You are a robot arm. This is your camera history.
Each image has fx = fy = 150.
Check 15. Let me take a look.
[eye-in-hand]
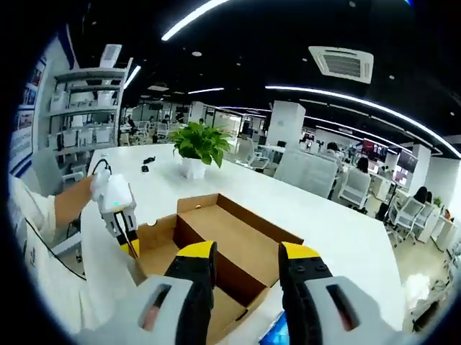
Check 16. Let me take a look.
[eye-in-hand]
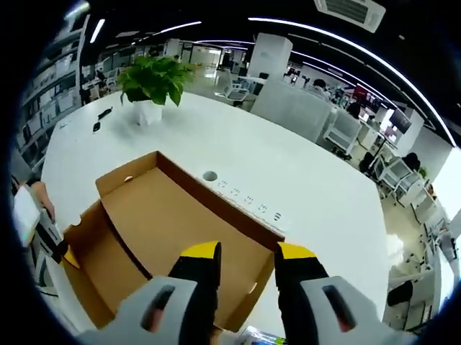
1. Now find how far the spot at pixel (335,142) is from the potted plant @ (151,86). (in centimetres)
I get 247.2 cm.
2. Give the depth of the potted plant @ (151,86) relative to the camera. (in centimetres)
Somewhere near 42.7 cm.
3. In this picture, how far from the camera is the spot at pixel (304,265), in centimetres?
Looks like 7.1 cm.
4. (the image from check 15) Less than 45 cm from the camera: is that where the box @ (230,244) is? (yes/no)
yes
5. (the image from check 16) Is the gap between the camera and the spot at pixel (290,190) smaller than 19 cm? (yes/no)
no
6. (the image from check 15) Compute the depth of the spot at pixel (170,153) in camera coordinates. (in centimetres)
Roughly 135.0 cm from the viewpoint.
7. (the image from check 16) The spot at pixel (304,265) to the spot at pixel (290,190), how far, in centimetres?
Roughly 39.5 cm.
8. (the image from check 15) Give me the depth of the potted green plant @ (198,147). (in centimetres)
The camera is 75.4 cm from the potted green plant @ (198,147).
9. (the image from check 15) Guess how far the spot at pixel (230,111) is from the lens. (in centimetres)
Close to 529.9 cm.
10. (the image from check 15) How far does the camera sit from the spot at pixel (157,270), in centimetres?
It's roughly 26.4 cm from the lens.
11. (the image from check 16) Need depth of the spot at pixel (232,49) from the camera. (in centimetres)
Looks like 435.3 cm.
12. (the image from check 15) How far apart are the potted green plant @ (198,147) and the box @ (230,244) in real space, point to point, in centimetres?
Just about 57.3 cm.
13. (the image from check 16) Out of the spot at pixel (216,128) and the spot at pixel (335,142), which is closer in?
It's the spot at pixel (216,128).
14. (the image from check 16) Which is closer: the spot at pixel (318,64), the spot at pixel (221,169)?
I'd say the spot at pixel (221,169).
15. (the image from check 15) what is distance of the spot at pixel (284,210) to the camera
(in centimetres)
It's roughly 69.2 cm from the lens.
